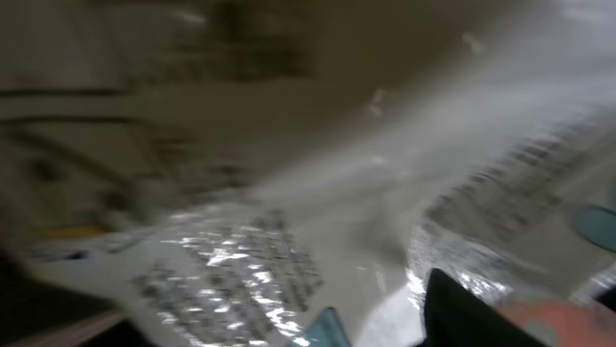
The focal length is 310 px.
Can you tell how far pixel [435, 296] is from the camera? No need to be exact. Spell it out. nine centimetres
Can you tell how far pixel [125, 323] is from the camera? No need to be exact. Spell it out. seven centimetres
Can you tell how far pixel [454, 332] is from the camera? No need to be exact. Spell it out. eight centimetres
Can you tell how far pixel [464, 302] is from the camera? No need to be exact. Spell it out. seven centimetres
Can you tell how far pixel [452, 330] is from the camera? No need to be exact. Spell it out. eight centimetres
